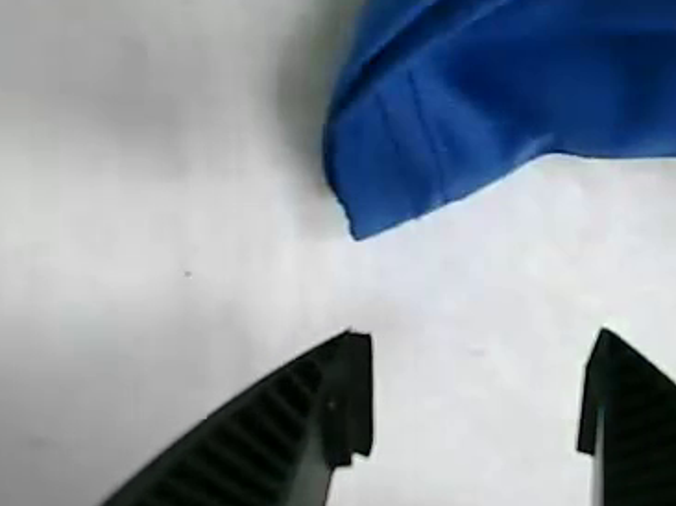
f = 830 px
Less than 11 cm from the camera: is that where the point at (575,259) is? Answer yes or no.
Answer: no
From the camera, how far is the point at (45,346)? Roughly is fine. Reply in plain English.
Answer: The point at (45,346) sits 18 cm from the camera.
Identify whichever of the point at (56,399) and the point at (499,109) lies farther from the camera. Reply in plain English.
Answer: Checking the point at (56,399) against the point at (499,109), the farther from the camera turns out to be the point at (56,399).
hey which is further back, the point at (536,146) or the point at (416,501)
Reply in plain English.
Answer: In terms of distance to the camera, between the point at (536,146) and the point at (416,501) the larger belongs to the point at (416,501).
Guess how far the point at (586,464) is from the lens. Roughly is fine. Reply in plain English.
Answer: The camera is separated from the point at (586,464) by 19 cm.
